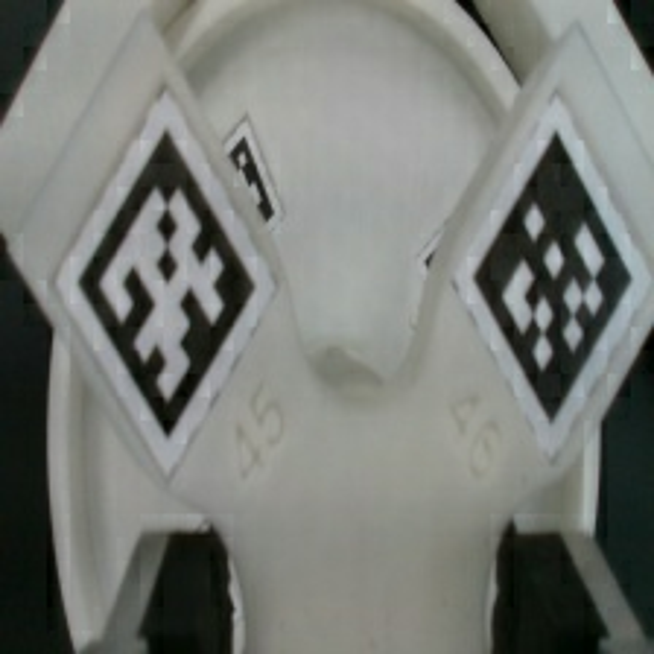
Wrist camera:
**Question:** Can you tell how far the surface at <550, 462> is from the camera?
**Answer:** 6.3 cm.

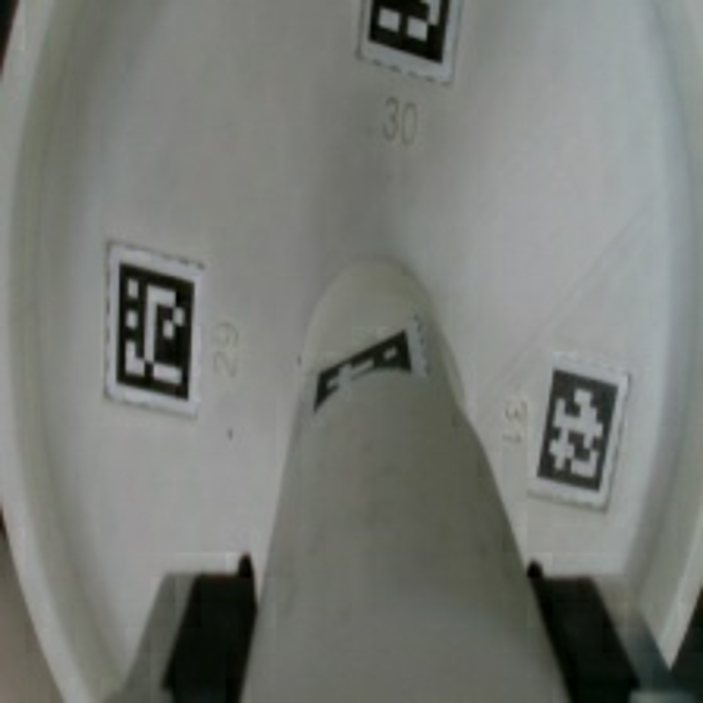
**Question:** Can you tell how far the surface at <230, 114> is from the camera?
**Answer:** 13.3 cm.

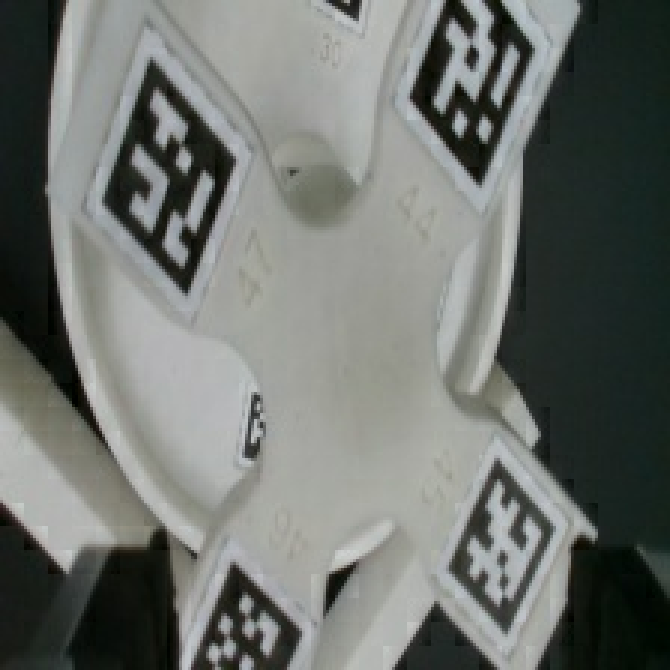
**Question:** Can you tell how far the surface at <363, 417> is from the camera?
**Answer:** 11.0 cm.

